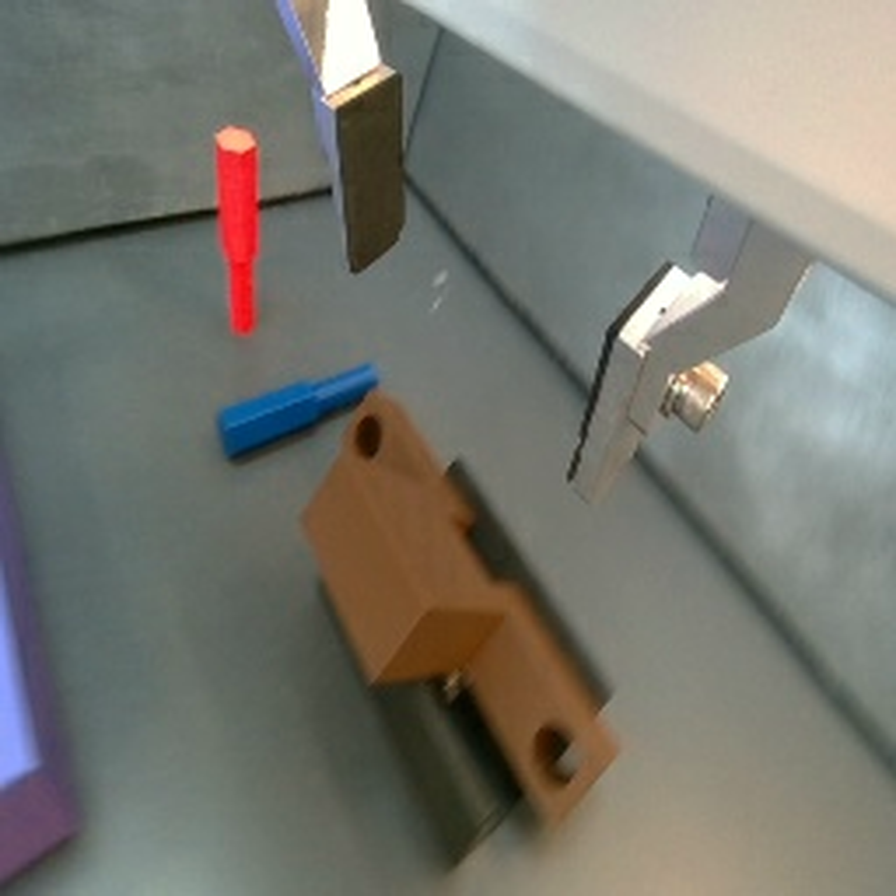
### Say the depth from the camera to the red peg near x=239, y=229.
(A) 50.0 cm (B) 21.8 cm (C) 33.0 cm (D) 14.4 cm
C

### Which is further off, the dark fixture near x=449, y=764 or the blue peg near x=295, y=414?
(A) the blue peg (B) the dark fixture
A

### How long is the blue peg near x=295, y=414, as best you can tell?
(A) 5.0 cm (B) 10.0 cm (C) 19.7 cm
B

